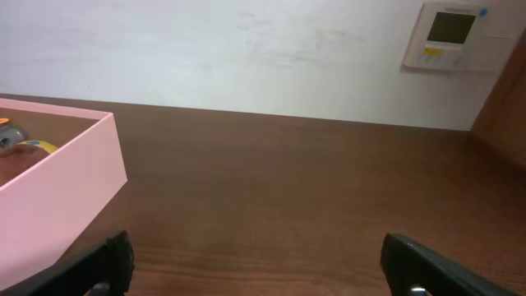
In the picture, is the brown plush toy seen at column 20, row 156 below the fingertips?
no
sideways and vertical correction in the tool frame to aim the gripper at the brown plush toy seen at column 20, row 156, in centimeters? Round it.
22 cm left, then 4 cm down
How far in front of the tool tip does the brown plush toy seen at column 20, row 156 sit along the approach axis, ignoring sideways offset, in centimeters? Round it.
15 cm
